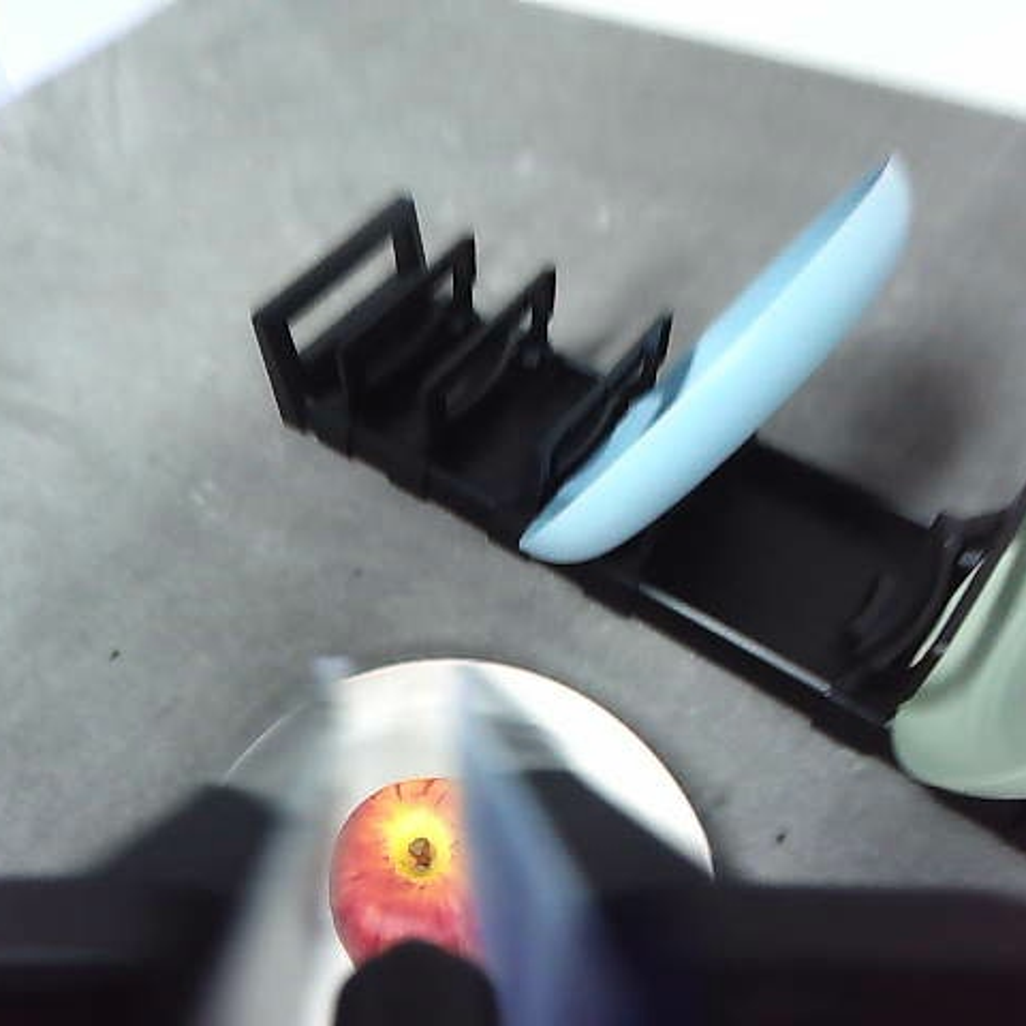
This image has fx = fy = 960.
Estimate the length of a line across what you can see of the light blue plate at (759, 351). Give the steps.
Real size ≈ 17.6 cm
Edges: (555, 561), (909, 196)
Size in the image = √((909 − 555)² + (561 − 196)²) = 508 px
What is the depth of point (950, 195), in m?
0.603
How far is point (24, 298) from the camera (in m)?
0.645
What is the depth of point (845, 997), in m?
0.053
